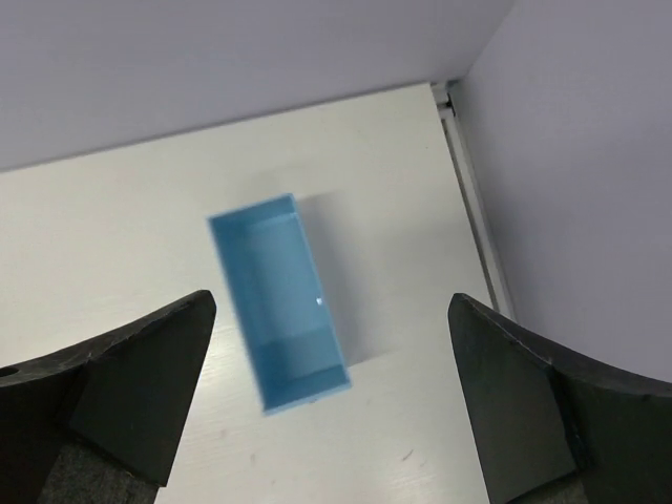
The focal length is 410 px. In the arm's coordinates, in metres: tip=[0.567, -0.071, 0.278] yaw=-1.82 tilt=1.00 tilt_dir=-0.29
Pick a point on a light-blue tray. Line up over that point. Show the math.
Light-blue tray: pixel (307, 391)
Where the gripper would land: (323, 303)
Gap right in the image: about -0.014 m
Gap up in the image: about -0.074 m
Image right, in the arm's axes = (cos(yaw), sin(yaw)) = (cos(-1.82), sin(-1.82)) = (-0.247, -0.969)
Image up, in the arm's axes = (-sin(yaw), cos(yaw)) = (0.969, -0.247)
Move = gap right * image right + gap up * image up = -0.014 * (-0.247, -0.969) + (-0.074) * (0.969, -0.247) = (-0.068, 0.032) m
New position = tip + move = (0.567, -0.071) + (-0.068, 0.032) = (0.499, -0.039) m
Length of the move = sqrt((-0.068)^2 + 0.032^2) = 0.075 m
Lined up to begin with (within 0.02 m)? 0.075 >= 0.02, so no
